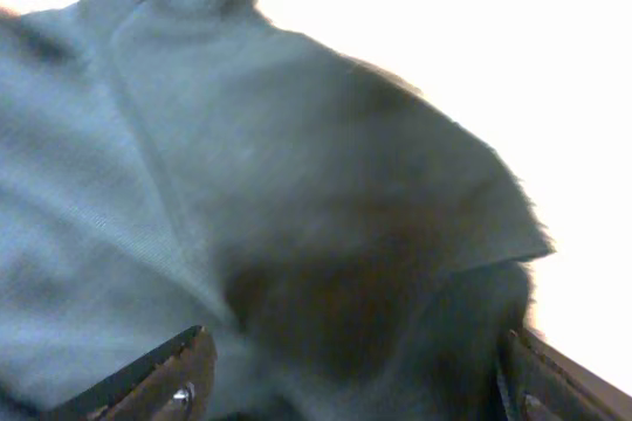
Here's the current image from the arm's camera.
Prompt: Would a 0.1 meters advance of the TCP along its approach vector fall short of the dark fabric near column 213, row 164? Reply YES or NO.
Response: NO

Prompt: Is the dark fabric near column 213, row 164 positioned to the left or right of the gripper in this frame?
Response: left

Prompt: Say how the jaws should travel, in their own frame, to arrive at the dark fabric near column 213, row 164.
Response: left by 0.052 meters, then up by 0.028 meters, then forward by 0.061 meters

